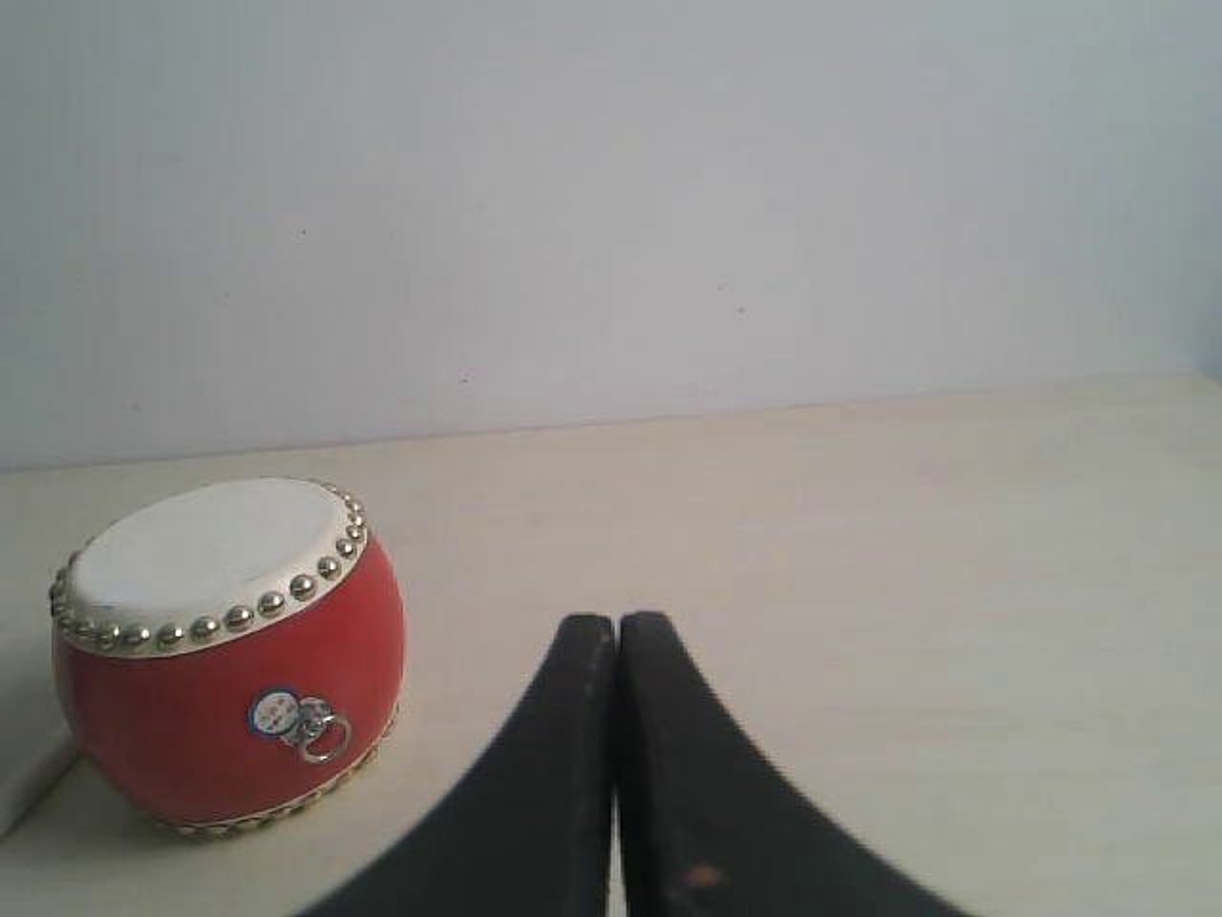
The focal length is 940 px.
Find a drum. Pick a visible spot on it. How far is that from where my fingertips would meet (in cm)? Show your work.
Where the fingertips would meet: at (620, 685), depth ≈ 12.0 cm
Drum: at (231, 616), depth ≈ 34.2 cm
Forward = object depth - fingertip depth = 34.2 - 12.0 = 22.2 cm
Right of the fingertips ≈ -13.7 cm
Down from the fingertips ≈ 3.7 cm
Total distance = sqrt(forward^2 + right^2 + down^2) = sqrt(22.2^2 + (-13.7)^2 + 3.7^2) = 26.3 cm
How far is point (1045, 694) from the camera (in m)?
0.412
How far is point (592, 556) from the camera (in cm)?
54.0
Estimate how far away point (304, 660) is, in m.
0.355
